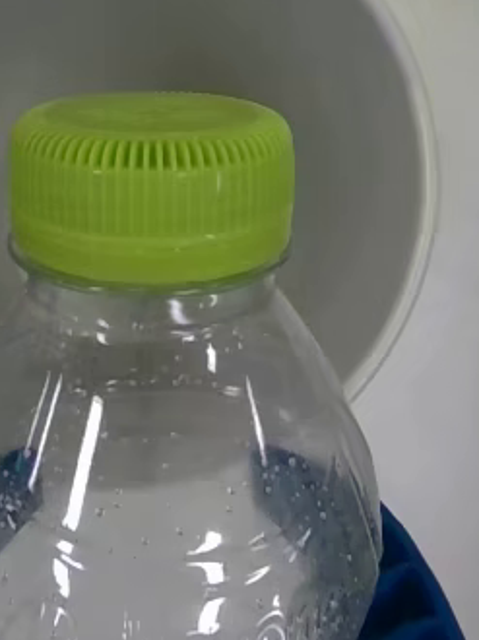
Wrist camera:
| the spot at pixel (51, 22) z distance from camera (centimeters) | 32 |
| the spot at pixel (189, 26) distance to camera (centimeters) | 33 |
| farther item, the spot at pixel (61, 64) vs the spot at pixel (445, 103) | spot at pixel (445, 103) |
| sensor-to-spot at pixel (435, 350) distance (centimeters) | 49 |
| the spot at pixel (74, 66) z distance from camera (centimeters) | 38 |
